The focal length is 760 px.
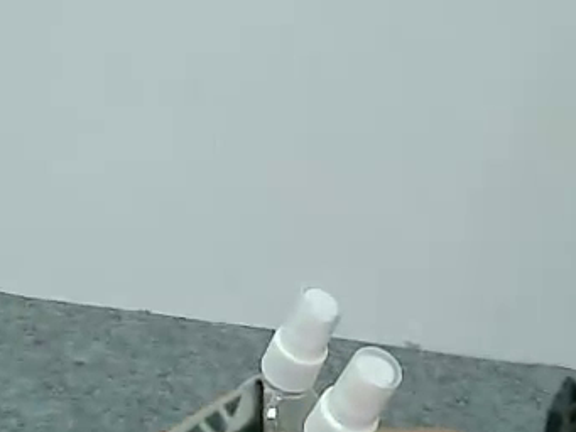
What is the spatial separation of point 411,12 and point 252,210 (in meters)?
0.160

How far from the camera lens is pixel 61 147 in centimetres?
48.1

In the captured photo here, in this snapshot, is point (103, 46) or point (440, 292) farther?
point (440, 292)

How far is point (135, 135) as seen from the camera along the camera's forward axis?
48.0 centimetres

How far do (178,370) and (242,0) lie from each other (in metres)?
0.228

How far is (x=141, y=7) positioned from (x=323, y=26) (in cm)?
10.3

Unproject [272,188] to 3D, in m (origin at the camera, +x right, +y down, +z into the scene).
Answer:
(-0.010, -0.018, 0.502)

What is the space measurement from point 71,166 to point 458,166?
0.247 m

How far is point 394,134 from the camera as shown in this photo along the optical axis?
48.9 cm

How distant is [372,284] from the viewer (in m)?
0.542

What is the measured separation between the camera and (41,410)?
0.425m

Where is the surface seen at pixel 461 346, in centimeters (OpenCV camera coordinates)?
(13.6, 10.2, 58.3)

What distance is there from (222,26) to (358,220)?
155mm

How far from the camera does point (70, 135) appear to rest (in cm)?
47.8

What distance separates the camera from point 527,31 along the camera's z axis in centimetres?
46.3

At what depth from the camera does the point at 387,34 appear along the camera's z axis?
18.02 inches

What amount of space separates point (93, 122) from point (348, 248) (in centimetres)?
18.4

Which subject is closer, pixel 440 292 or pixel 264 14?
pixel 264 14

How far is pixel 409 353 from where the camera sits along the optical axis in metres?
0.576

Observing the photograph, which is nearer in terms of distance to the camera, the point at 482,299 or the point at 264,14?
the point at 264,14

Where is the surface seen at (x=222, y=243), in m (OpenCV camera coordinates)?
(-0.044, 0.019, 0.518)
